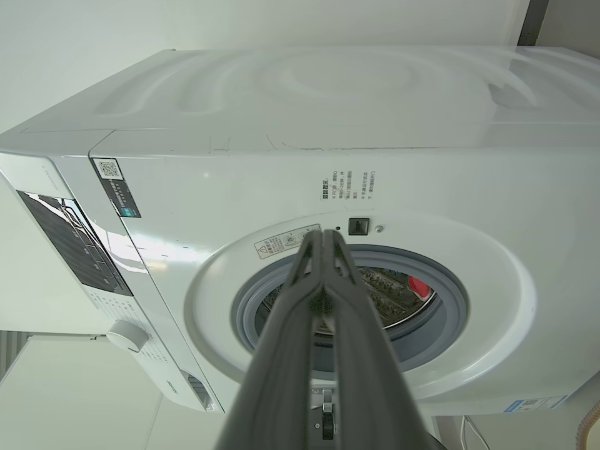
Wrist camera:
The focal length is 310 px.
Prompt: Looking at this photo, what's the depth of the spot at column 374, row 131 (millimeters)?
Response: It's about 281 mm away.

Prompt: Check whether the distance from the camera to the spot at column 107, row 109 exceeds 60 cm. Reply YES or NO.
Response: NO

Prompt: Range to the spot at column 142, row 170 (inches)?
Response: It's 11.0 in away.

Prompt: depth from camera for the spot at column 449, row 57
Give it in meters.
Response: I'd say 0.547 m.

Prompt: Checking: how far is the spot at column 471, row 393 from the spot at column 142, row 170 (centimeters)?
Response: 64.3 cm or so.

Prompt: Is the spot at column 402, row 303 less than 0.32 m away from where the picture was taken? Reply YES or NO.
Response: NO

